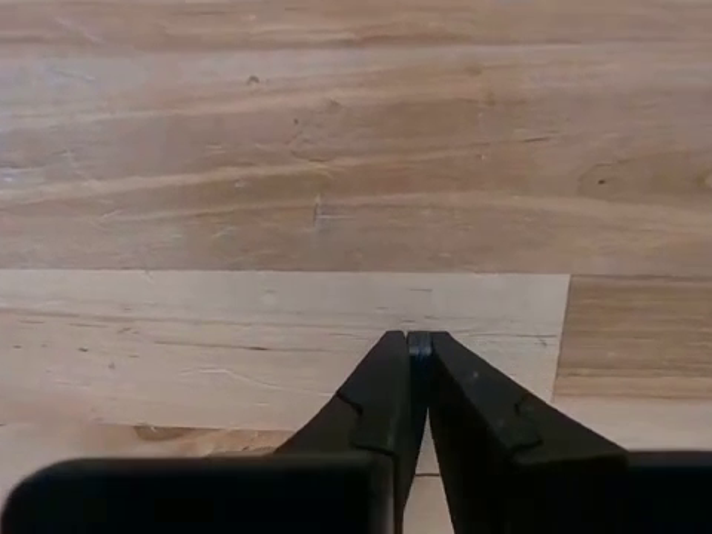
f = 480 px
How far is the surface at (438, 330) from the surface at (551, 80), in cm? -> approx. 5.8 centimetres
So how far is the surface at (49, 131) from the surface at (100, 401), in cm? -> approx. 7.0 centimetres
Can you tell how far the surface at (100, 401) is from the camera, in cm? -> approx. 13.0 centimetres
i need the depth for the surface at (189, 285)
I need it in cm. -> approx. 11.4 centimetres
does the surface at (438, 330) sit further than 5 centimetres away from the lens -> yes
